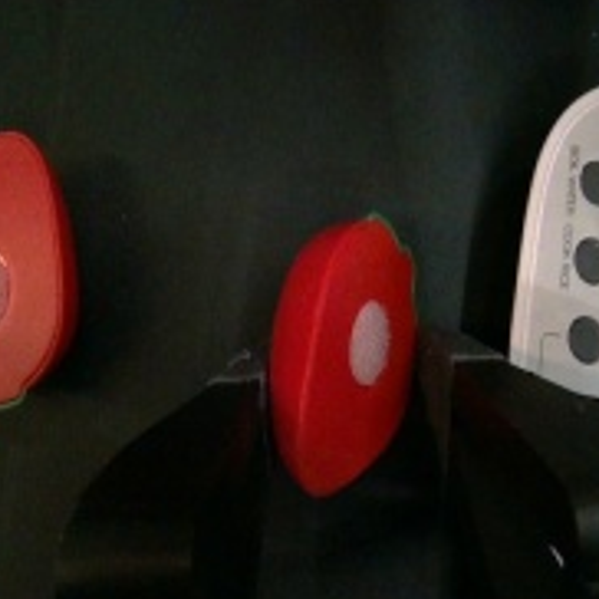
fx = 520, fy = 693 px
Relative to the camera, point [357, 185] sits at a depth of 6 in.
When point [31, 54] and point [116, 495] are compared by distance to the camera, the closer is point [116, 495].
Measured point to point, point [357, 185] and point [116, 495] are 4 in apart.
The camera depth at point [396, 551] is 6 in.
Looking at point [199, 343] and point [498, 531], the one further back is point [199, 343].
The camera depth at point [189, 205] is 6 in.
